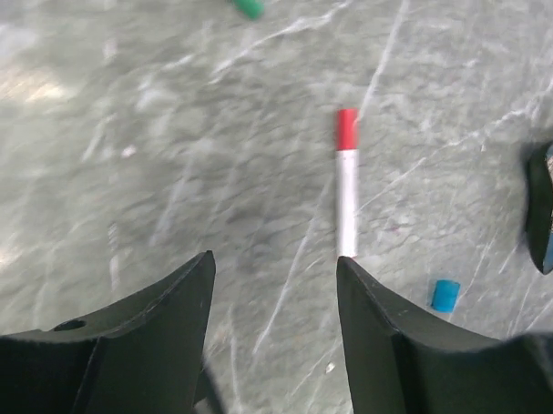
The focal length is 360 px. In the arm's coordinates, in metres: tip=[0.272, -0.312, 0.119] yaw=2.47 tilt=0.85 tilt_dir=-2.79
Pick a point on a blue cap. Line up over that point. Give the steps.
Blue cap: at (446, 291)
Going straight down, the gripper lands at: (202, 220)
Offset right in the picture ≈ 0.242 m
Offset up in the picture ≈ -0.090 m
Picture right, in the arm's axes = (cos(yaw), sin(yaw)) = (cos(2.47), sin(2.47)) = (-0.783, 0.622)
Picture up, in the arm's axes = (-sin(yaw), cos(yaw)) = (-0.622, -0.783)
Move = offset right · picture right + offset up · picture up = 0.242 · (-0.783, 0.622) + (-0.090) · (-0.622, -0.783) = (-0.134, 0.221) m
Target = tip + move = (0.272, -0.312) + (-0.134, 0.221) = (0.138, -0.091) m
Length of the move = √((-0.134)² + 0.221²) = 0.258 m
Lined up to begin with (within 0.02 m)? 0.258 ≥ 0.02, so no
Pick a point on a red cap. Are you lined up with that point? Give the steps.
Red cap: at (347, 116)
Going straight down, the gripper lands at: (202, 220)
Offset right in the picture ≈ 0.107 m
Offset up in the picture ≈ 0.073 m
Picture right, in the arm's axes = (cos(yaw), sin(yaw)) = (cos(2.47), sin(2.47)) = (-0.783, 0.622)
Picture up, in the arm's axes = (-sin(yaw), cos(yaw)) = (-0.622, -0.783)
Move = offset right · picture right + offset up · picture up = 0.107 · (-0.783, 0.622) + 0.073 · (-0.622, -0.783) = (-0.129, 0.009) m
Target = tip + move = (0.272, -0.312) + (-0.129, 0.009) = (0.143, -0.303) m
Length of the move = √((-0.129)² + 0.009²) = 0.129 m
Lined up (within 0.02 m)? 0.129 ≥ 0.02, so no
